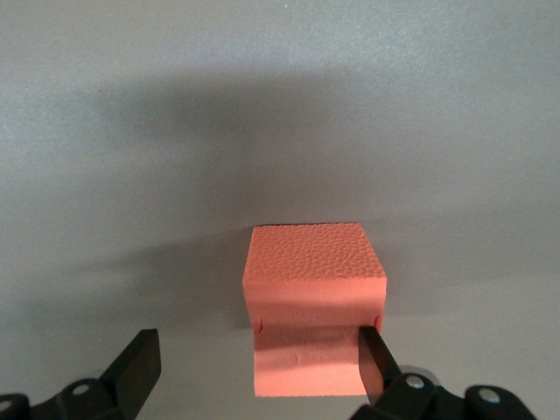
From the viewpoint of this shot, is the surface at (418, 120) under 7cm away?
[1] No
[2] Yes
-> [1]
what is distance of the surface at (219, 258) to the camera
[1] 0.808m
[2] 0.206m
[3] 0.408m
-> [2]
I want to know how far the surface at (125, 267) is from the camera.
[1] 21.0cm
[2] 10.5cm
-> [1]
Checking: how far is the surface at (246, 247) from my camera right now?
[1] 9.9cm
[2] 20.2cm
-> [2]
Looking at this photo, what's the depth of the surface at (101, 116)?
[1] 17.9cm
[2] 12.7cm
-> [1]
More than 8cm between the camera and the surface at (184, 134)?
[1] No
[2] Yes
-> [2]
